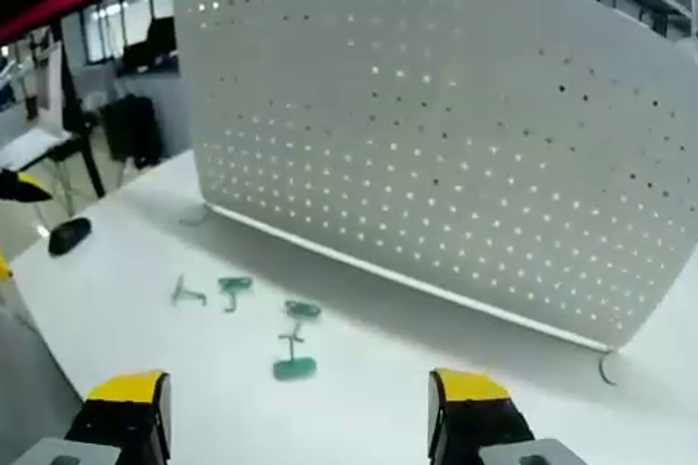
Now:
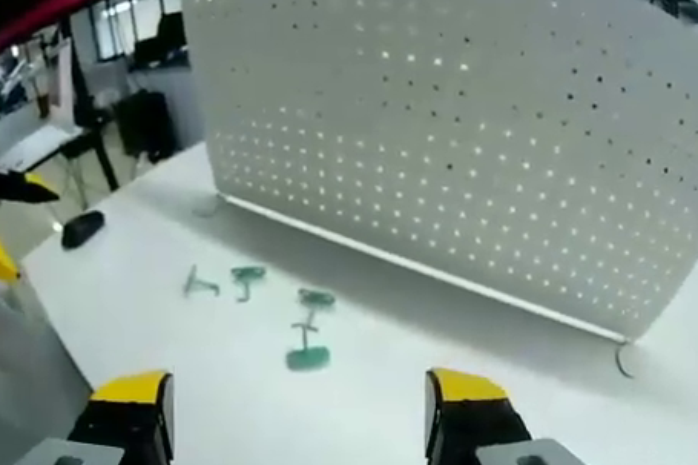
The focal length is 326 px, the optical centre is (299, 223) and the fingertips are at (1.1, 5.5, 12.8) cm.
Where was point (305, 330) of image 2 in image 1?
[292, 341]
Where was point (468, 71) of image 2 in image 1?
[456, 88]
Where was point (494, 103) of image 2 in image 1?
[481, 120]
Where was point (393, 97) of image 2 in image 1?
[381, 112]
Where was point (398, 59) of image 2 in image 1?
[387, 74]
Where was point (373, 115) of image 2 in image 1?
[361, 130]
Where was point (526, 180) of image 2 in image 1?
[511, 195]
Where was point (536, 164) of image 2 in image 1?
[520, 180]
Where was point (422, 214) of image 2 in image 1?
[407, 227]
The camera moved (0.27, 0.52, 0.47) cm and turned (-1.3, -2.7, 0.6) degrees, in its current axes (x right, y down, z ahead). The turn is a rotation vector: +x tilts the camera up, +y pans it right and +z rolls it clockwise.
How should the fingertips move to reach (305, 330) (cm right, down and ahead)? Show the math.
Same point in image 1: (292, 341)
Lens distortion: small
Without the rotation = (292, 341) rotated by (1.3, 2.7, -0.6) degrees = (309, 333)
Shift in x = 309 − 305 = 4 px, too small to triangulate
Depth ≈ 34.2 cm
Right of the camera ≈ 0.7 cm
Down from the camera ≈ 11.6 cm
From the fingertips = (right, down, depth) − fingertips = (0.7, 11.6, 34.2) − (1.1, 5.5, 12.8) = (-0.4, 6.1, 21.4) cm
Would closing now pinch that exact spot? no
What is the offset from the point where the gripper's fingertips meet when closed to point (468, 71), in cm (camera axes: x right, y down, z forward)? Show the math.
Same point in image 1: (456, 88)
Lens distortion: too large to triangulate
Depth ≈ 23.8 cm
Right of the camera ≈ 15.0 cm
Down from the camera ≈ -13.5 cm
From the fingertips = (right, down, depth) − fingertips = (15.0, -13.5, 23.8) − (1.1, 5.5, 12.8) = (13.9, -19.0, 11.0) cm
Would closing now pinch that exact spot? no
